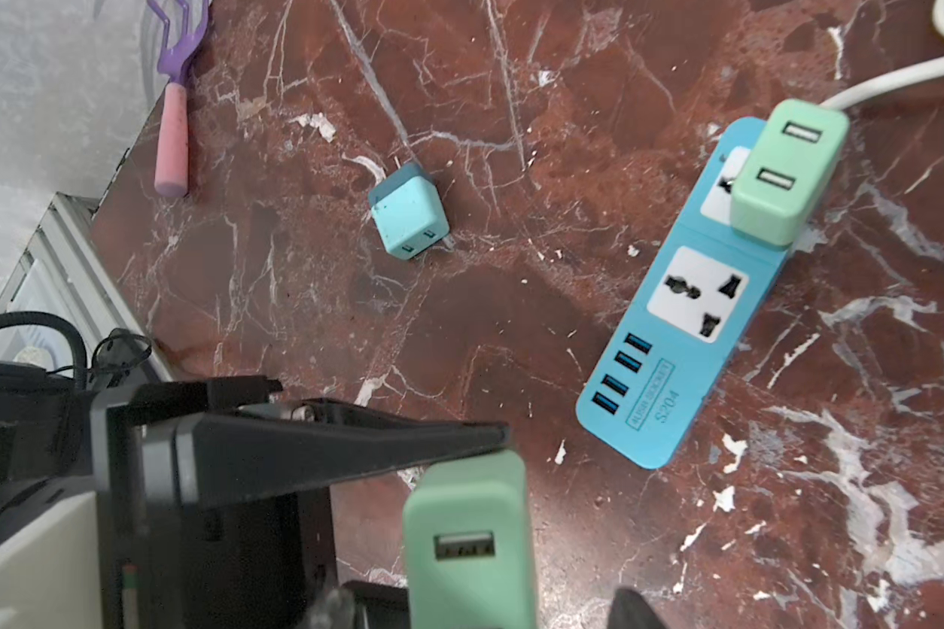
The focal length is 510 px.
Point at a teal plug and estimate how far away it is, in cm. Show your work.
Location: (406, 218)
Edges: (375, 225), (439, 198)
Size in the image = sqrt((439 - 375)^2 + (225 - 198)^2) = 69 px
Actual size ≈ 4.6 cm
Depth = focal length * actual size / size in the image = 510 * 4.6 / 69 = 34.0 cm
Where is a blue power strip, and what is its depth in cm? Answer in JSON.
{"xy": [677, 320], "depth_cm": 24.1}
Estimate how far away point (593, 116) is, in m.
0.308
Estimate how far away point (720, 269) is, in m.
0.236
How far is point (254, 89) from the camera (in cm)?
45.3
